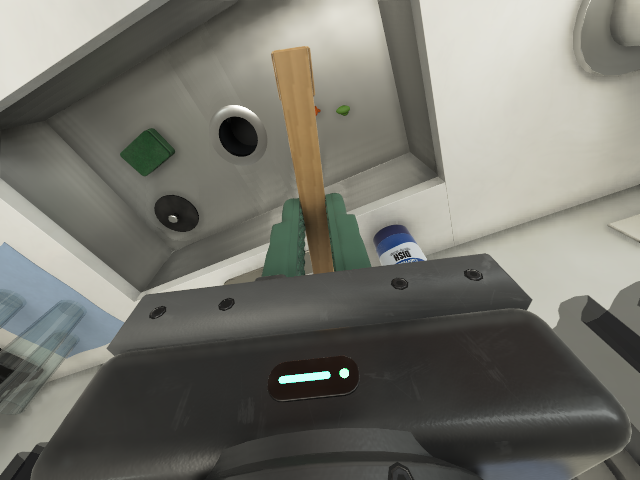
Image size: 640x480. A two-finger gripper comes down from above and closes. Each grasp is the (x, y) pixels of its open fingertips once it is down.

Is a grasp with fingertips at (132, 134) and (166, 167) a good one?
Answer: Yes

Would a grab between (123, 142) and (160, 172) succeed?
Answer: Yes

